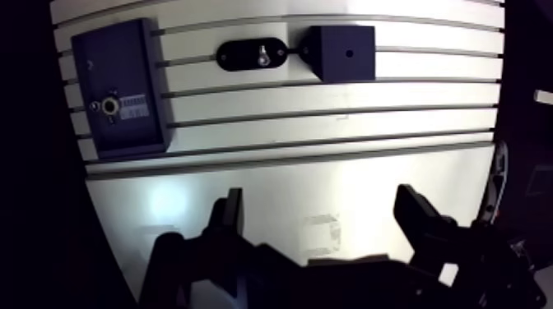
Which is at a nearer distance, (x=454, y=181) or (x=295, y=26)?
(x=295, y=26)

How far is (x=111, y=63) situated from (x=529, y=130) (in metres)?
2.32

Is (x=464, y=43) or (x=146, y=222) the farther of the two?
(x=146, y=222)

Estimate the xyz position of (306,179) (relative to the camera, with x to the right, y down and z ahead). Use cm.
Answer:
(7.1, 3.7, 52.8)

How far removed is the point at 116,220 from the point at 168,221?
10.6 cm

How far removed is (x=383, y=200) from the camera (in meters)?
0.55

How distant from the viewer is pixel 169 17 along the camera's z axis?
41.8 cm

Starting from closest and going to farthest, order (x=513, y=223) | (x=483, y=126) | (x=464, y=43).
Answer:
(x=464, y=43) < (x=483, y=126) < (x=513, y=223)

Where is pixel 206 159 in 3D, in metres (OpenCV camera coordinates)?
(-0.096, 0.002, 0.515)

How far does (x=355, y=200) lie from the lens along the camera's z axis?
1.807 ft

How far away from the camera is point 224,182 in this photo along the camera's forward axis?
523 mm

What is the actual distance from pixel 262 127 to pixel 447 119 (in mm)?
335

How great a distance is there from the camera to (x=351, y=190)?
21.32 inches

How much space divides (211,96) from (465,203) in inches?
21.59

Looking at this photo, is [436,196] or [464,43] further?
[436,196]

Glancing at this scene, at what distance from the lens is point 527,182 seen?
1737 mm

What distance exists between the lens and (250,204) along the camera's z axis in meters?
0.54

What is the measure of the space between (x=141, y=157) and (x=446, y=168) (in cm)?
55.7

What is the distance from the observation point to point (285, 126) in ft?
1.63

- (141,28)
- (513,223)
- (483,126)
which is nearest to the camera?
(141,28)

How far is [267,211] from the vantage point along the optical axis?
1.806ft

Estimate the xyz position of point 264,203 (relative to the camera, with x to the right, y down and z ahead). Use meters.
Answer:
(0.000, 0.079, 0.543)

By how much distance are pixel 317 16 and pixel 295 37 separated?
4.8cm
